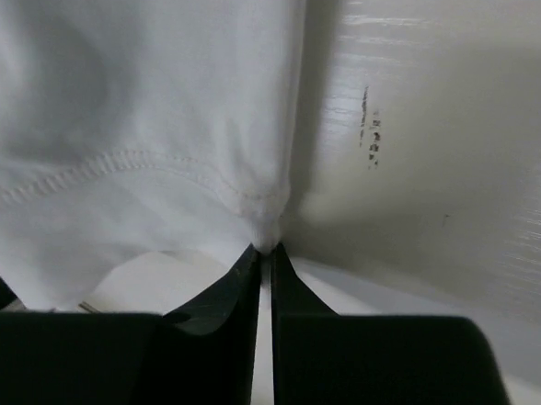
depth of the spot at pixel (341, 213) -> 11.4 cm.
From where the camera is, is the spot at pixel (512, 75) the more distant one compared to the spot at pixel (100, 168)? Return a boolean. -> false
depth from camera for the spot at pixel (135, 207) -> Roughly 14.4 cm from the viewpoint.
